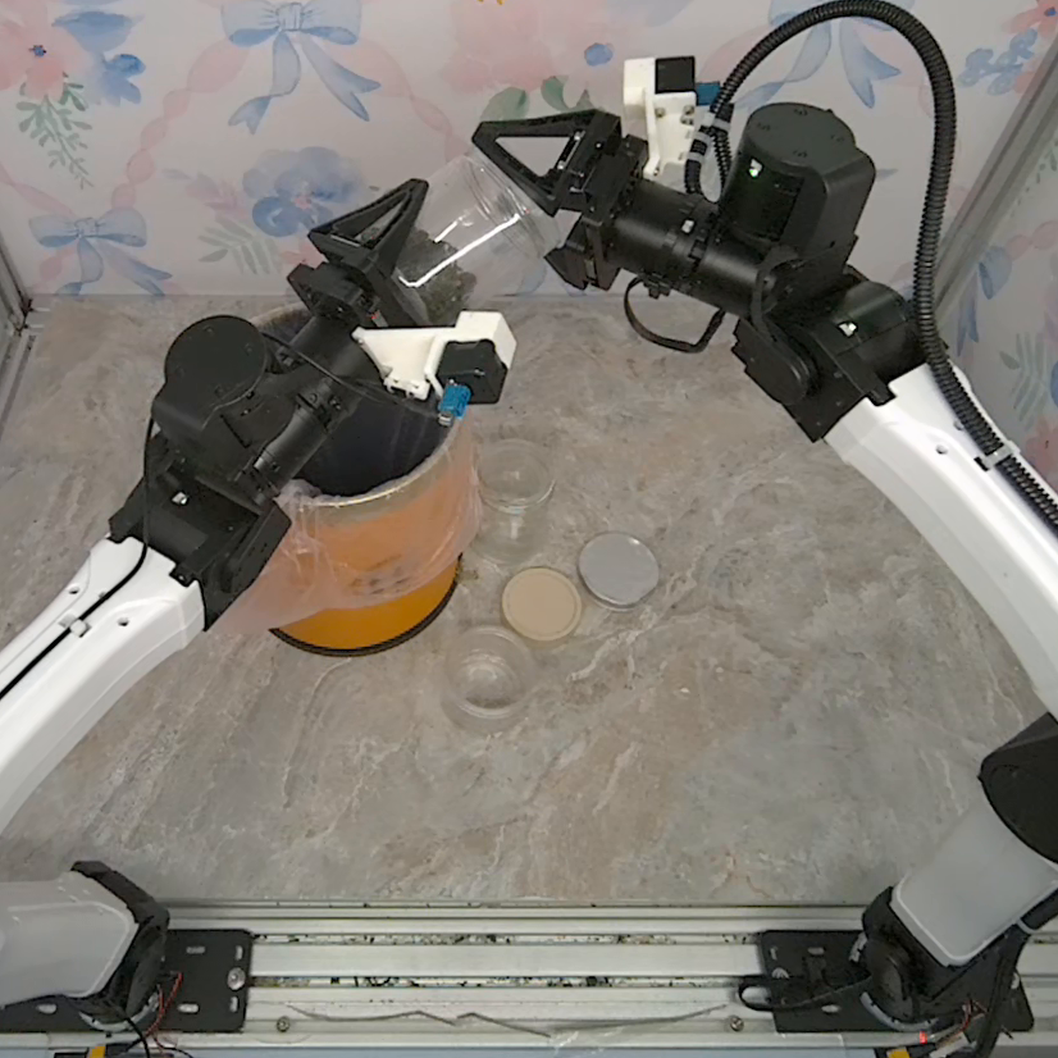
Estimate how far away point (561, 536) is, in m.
1.023
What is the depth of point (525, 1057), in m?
0.730
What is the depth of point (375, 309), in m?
0.572
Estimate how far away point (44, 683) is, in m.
0.464
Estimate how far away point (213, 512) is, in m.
0.546
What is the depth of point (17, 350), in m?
1.226
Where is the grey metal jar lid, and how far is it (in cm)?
(612, 569), 99.2 cm
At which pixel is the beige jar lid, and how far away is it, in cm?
(542, 602), 95.8 cm
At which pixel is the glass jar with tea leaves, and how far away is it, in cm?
(519, 489), 93.0 cm
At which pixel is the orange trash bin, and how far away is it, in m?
(383, 624), 0.940 m
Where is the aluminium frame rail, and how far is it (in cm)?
(338, 1011), 75.0 cm
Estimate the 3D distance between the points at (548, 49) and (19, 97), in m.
0.573
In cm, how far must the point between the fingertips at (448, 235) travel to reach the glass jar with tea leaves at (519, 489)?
36.1
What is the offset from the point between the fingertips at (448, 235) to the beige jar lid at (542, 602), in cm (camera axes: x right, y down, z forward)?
10.4, 31.2, 32.2
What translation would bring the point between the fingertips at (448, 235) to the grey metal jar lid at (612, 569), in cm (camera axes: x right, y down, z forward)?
18.2, 28.5, 35.6
